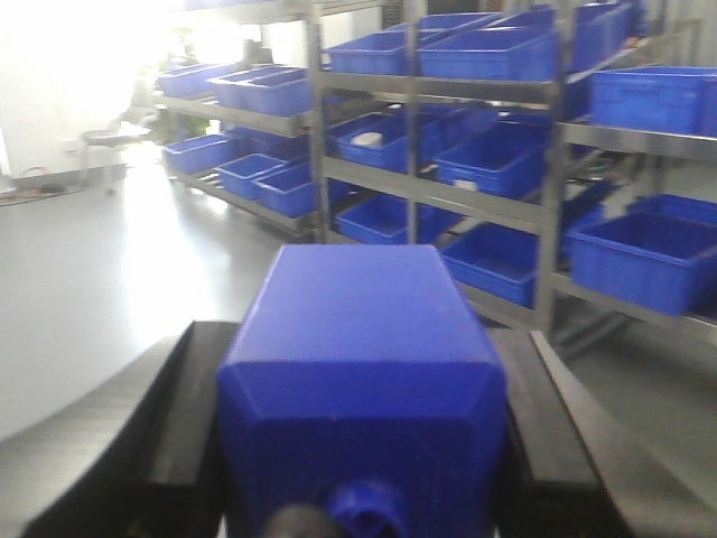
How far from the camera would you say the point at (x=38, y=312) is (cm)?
Approximately 251.9 centimetres.
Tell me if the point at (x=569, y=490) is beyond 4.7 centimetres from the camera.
yes
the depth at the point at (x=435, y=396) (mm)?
It's roughly 75 millimetres from the lens.
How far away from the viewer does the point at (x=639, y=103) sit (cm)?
Its depth is about 142.1 centimetres.
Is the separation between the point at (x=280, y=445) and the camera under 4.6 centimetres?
no
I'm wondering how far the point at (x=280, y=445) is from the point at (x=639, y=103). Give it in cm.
Roughly 158.8 centimetres in a straight line.
